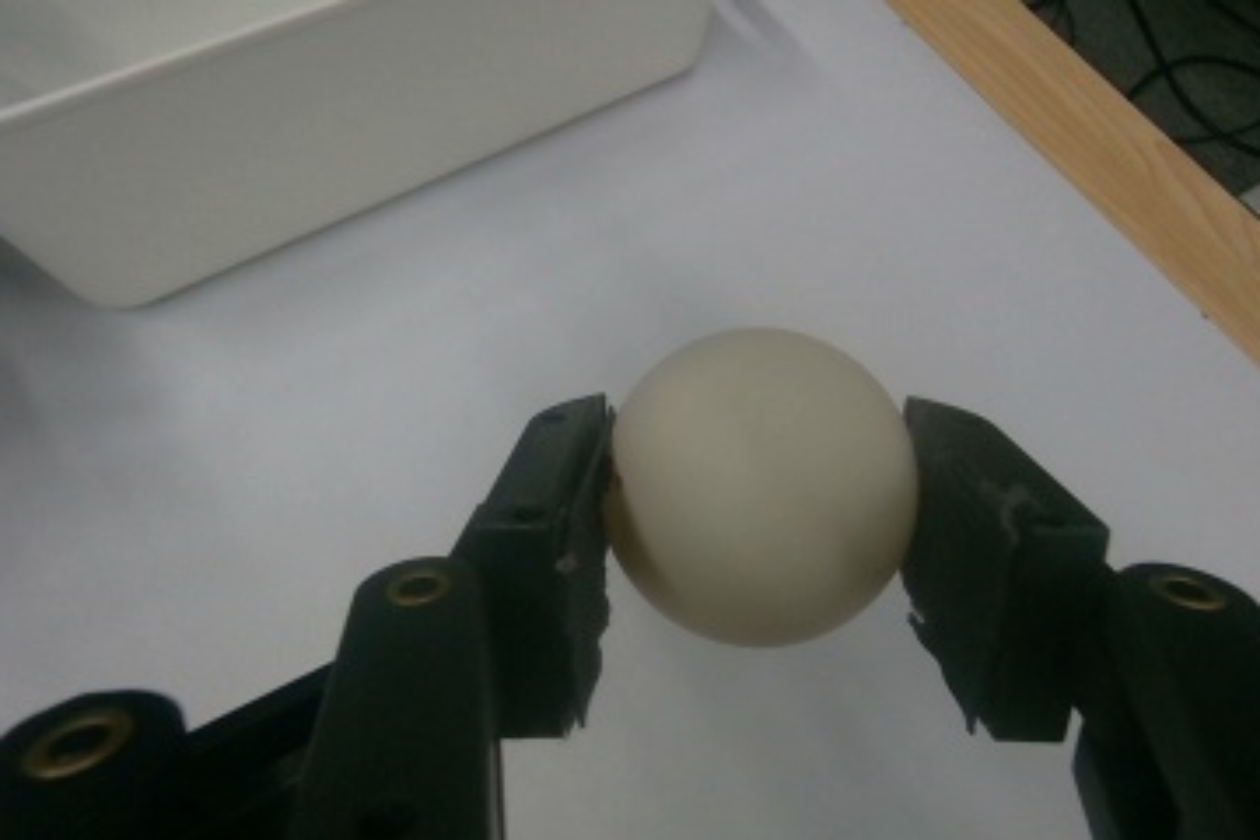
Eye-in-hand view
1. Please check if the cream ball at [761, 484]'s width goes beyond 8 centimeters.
no
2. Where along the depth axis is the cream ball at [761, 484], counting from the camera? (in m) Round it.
0.09 meters
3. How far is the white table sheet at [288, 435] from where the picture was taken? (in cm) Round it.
26 centimeters
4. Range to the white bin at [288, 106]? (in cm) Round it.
23 centimeters
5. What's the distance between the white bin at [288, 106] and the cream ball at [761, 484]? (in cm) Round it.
22 centimeters
